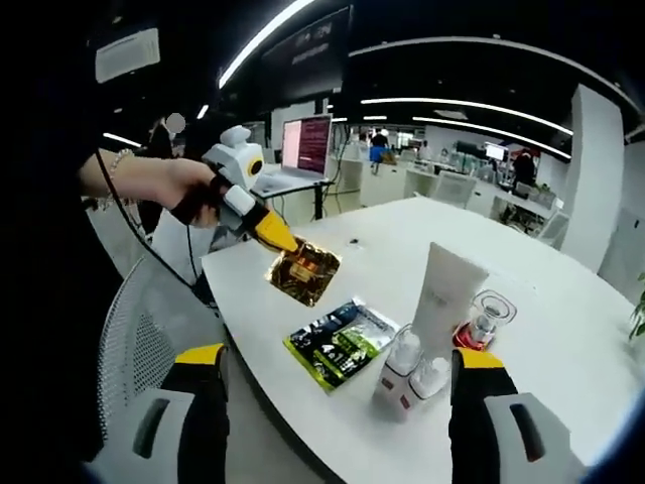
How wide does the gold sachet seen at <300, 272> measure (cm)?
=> 6.3
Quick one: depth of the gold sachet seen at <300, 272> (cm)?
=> 22.4
